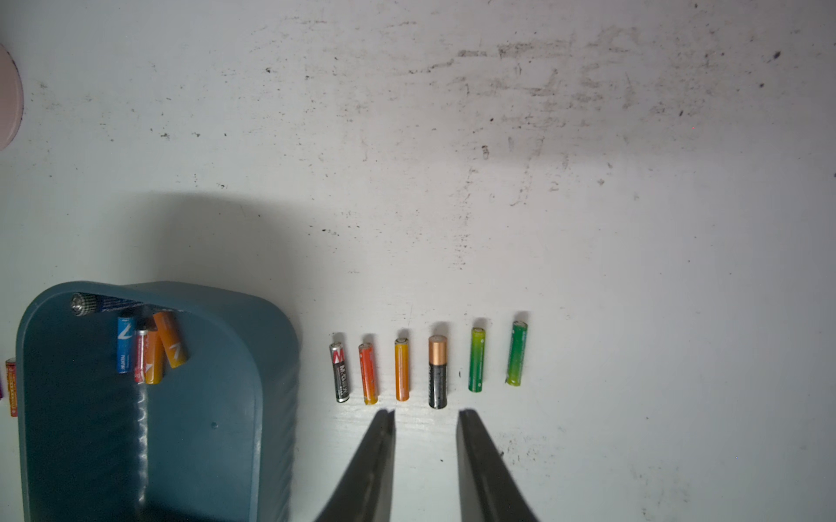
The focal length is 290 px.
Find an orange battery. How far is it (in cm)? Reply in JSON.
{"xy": [155, 350], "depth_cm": 23.5}
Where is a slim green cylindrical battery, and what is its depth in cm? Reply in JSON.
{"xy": [477, 334], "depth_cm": 21.1}
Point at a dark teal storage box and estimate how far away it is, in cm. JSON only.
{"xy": [181, 448], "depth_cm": 25.0}
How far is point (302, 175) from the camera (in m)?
0.218
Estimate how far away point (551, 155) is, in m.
0.202
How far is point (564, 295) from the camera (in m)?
0.210
